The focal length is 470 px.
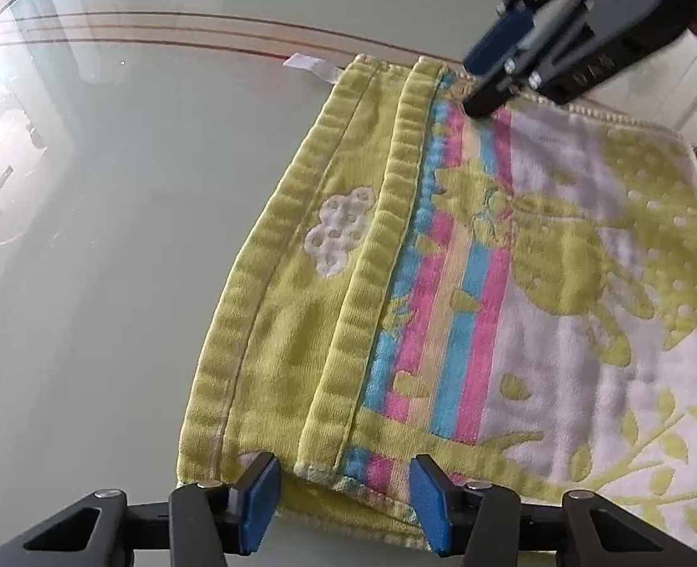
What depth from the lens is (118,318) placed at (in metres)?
0.177

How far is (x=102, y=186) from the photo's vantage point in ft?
0.688

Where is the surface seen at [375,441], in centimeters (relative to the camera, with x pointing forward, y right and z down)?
(14.7, 0.9, 5.2)

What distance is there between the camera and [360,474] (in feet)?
0.464

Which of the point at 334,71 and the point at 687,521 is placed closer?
the point at 687,521

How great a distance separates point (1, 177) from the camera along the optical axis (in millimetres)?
215

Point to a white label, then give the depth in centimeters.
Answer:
(307, 65), 25.6 centimeters

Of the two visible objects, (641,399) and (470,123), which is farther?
(470,123)

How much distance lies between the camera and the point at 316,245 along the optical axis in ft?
0.609

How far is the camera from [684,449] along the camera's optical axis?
0.149m

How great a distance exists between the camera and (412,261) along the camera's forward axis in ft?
0.598

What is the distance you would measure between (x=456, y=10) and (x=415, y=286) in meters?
0.255

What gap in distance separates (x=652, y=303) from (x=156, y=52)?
12.90 inches

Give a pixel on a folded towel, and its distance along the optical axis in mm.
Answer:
(467, 274), 182 mm

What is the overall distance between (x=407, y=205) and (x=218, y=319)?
0.298 ft

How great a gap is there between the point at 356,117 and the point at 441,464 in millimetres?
168

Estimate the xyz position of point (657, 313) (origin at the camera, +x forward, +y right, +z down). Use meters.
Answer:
(0.184, 0.146, 0.009)

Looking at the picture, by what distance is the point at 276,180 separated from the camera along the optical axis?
0.696 feet

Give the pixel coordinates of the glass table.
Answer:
(61, 205)

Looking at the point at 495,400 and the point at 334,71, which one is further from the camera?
the point at 334,71
